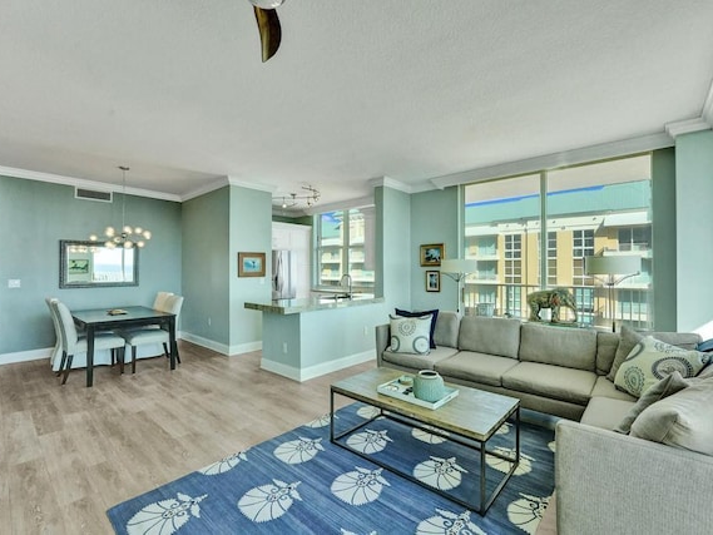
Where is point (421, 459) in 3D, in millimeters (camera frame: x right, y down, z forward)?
(458, 1343, 2413)

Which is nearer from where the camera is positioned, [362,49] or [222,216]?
[362,49]

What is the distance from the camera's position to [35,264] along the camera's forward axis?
5.13 meters

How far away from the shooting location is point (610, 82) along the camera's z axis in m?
2.56

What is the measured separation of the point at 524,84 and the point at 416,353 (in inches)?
101

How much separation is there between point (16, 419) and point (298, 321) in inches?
104

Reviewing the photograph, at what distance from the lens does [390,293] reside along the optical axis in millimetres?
5488

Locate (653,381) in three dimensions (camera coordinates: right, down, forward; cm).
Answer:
(199, 76, 228)

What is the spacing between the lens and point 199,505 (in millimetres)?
1978

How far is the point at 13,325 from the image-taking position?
195 inches

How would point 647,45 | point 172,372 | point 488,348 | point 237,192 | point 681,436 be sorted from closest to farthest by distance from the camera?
point 681,436 < point 647,45 < point 488,348 < point 172,372 < point 237,192

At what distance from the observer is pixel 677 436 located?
121 centimetres

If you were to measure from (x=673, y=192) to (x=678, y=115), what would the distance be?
899 millimetres

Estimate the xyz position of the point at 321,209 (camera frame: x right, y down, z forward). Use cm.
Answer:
(-80, -132, 791)

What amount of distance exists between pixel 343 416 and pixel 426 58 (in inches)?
115

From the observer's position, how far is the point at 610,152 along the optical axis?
389 centimetres

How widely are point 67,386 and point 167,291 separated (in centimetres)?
267

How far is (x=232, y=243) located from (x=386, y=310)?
261 cm

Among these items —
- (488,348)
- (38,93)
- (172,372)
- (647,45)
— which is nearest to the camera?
(647,45)

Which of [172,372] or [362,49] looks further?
[172,372]

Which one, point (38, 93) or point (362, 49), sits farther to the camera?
point (38, 93)

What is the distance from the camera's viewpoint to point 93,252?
18.6 feet

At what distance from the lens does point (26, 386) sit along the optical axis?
156 inches
